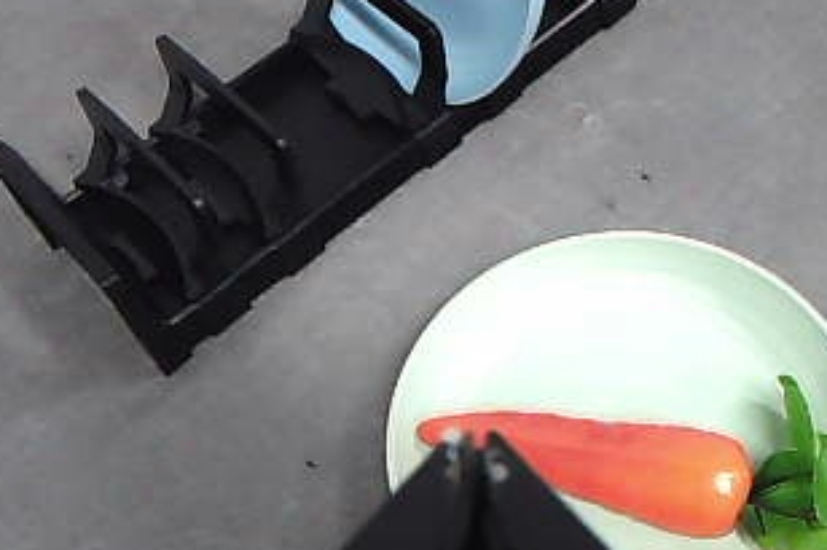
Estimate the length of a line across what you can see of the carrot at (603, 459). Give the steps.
True size: about 13.4 cm
Endpoints: (436, 417), (746, 495)
Size in pixels = sqrt((746 - 436)^2 + (495 - 417)^2) = 320 px
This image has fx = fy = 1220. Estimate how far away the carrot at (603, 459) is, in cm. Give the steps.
Depth = focal length * true size / size in pixels = 1220 * 13.4 / 320 = 51.1 cm
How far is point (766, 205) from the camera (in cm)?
59.4
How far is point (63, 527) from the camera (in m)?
0.538
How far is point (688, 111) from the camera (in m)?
0.634
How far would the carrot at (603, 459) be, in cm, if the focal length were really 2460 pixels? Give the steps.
Depth = focal length * true size / size in pixels = 2460 * 13.4 / 320 = 103.0 cm
